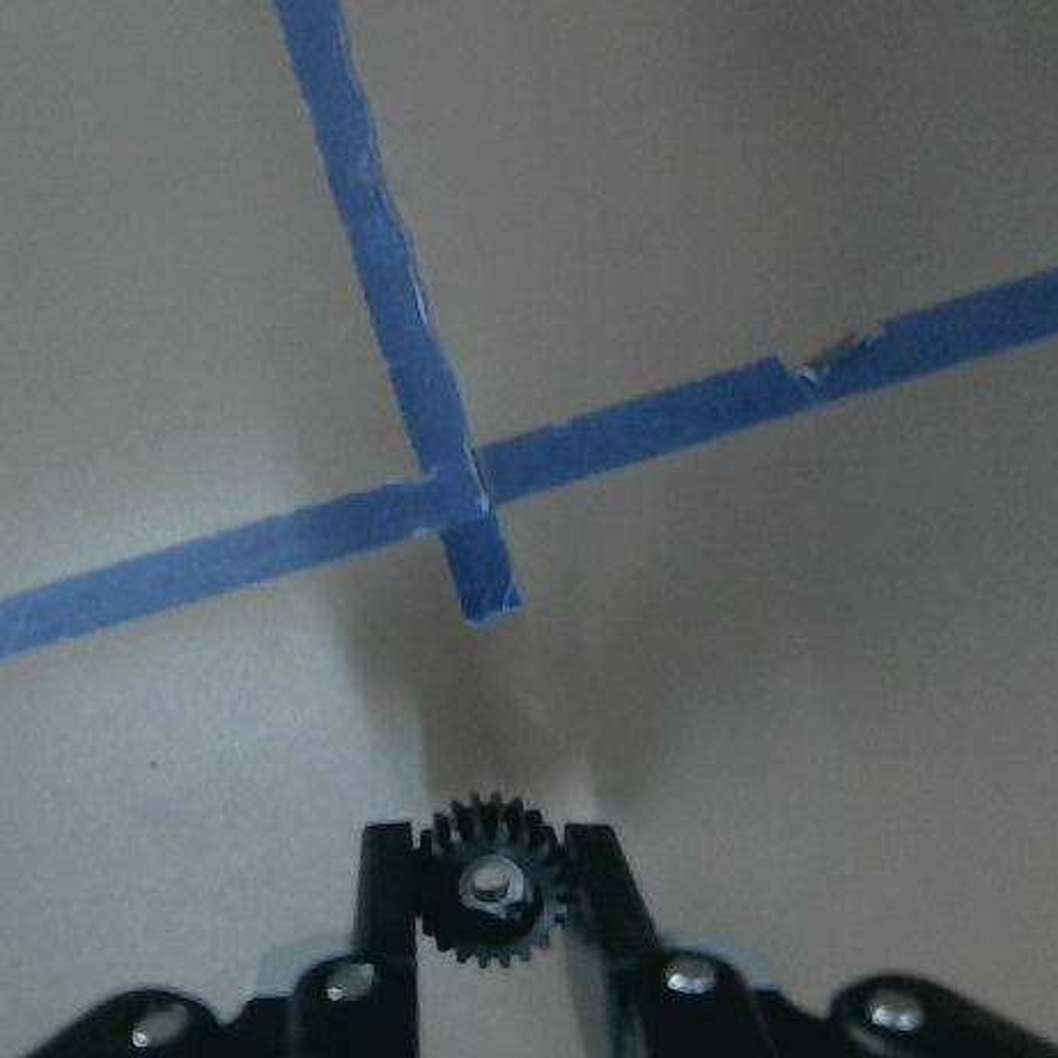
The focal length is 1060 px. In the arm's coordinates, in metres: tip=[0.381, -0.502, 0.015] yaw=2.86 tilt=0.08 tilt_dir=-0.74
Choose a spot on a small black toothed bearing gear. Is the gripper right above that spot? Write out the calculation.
Small black toothed bearing gear: pixel (492, 864)
Going straight down, the gripper lands at: (489, 898)
Error right in the picture ≈ 0.001 m
Error up in the picture ≈ 0.009 m
Picture right, in the arm's axes = (cos(yaw), sin(yaw)) = (cos(2.86), sin(2.86)) = (-0.961, 0.278)
Picture up, in the arm's axes = (-sin(yaw), cos(yaw)) = (-0.278, -0.961)
Move = error right × picture right + error up × picture up = 0.001 × (-0.961, 0.278) + 0.009 × (-0.278, -0.961) = (-0.003, -0.008) m
New position = tip + move = (0.381, -0.502) + (-0.003, -0.008) = (0.378, -0.510) m
Length of the move = √((-0.003)² + (-0.008)²) = 0.009 m
Lined up (within 0.02 m)? 0.009 < 0.02, so yes
